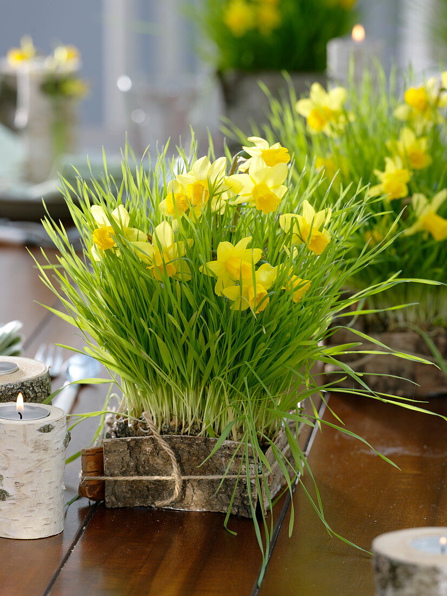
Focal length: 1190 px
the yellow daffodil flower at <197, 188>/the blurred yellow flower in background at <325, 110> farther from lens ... The blurred yellow flower in background
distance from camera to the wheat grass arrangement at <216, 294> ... 81.9 centimeters
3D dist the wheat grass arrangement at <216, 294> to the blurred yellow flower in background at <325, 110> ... 33.5 centimeters
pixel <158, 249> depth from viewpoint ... 81.1 centimeters
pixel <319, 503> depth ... 86.9 centimeters
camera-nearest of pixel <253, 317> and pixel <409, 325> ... Pixel <253, 317>
